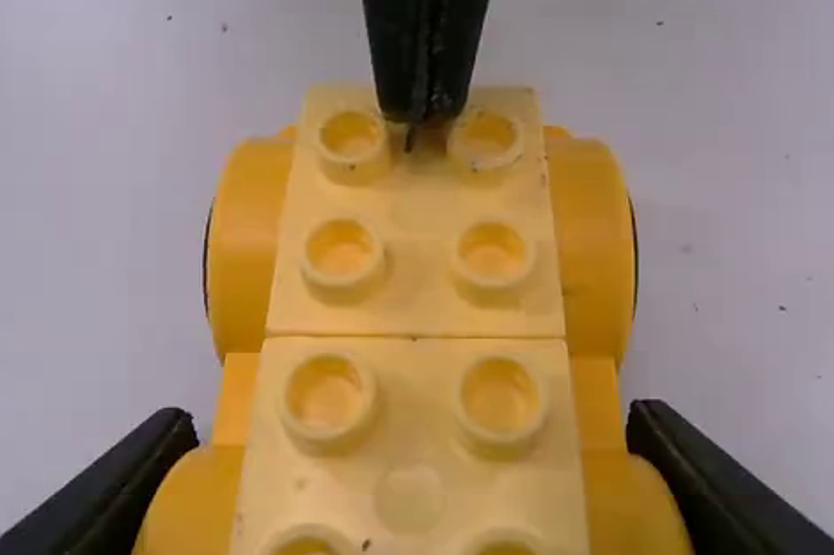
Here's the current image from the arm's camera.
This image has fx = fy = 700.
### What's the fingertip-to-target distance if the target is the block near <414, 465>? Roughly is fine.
about 3cm

